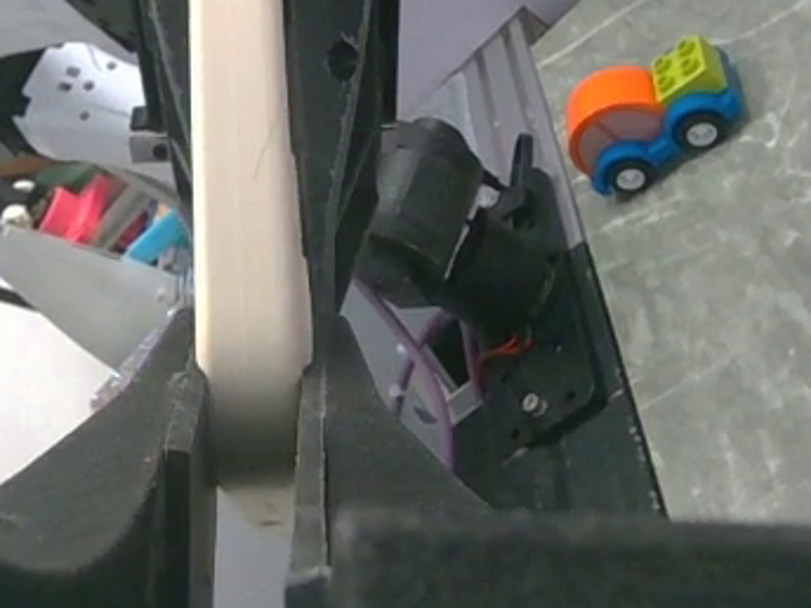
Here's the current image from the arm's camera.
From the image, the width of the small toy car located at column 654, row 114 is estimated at 59 millimetres.
